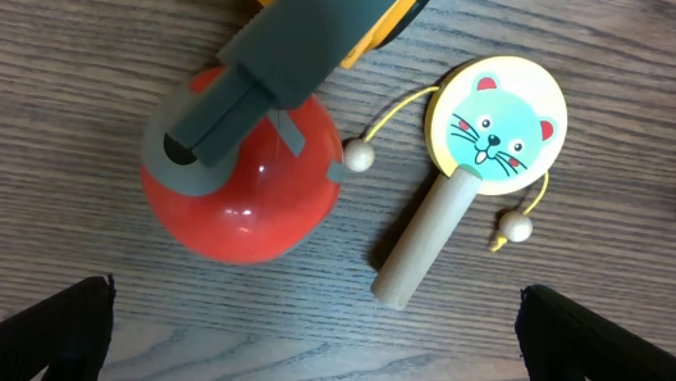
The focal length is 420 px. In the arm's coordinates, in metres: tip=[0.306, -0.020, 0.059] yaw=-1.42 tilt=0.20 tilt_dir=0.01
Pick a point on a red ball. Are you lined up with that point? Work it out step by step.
Red ball: at (241, 225)
Where the gripper would land: (312, 193)
Error right in the picture ~ -0.018 m
Error up in the picture ~ 0.013 m, ignoring height (the point only appears below the landing spot because of the viewpoint)
Picture right, in the arm's axes = (cos(yaw), sin(yaw)) = (cos(-1.42), sin(-1.42)) = (0.150, -0.989)
Picture up, in the arm's axes = (-sin(yaw), cos(yaw)) = (0.989, 0.150)
Move = error right * picture right + error up * picture up = -0.018 * (0.150, -0.989) + 0.013 * (0.989, 0.150) = (0.010, 0.020) m
Target = tip + move = (0.306, -0.020) + (0.010, 0.020) = (0.316, 0.000) m
Length of the move = sqrt(0.010**2 + 0.020**2) = 0.022 m
Lined up (within 0.02 m)? 0.022 >= 0.02, so no
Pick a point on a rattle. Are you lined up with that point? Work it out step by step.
Rattle: at (497, 110)
Where the gripper would land: (312, 193)
Error right in the picture ~ 0.064 m
Error up in the picture ~ 0.035 m
Picture right, in the arm's axes = (cos(yaw), sin(yaw)) = (cos(-1.42), sin(-1.42)) = (0.150, -0.989)
Picture up, in the arm's axes = (-sin(yaw), cos(yaw)) = (0.989, 0.150)
Move = error right * picture right + error up * picture up = 0.064 * (0.150, -0.989) + 0.035 * (0.989, 0.150) = (0.044, -0.058) m
Target = tip + move = (0.306, -0.020) + (0.044, -0.058) = (0.350, -0.078) m
Length of the move = sqrt(0.044**2 + (-0.058)**2) = 0.073 m
Lined up (within 0.02 m)? 0.073 >= 0.02, so no
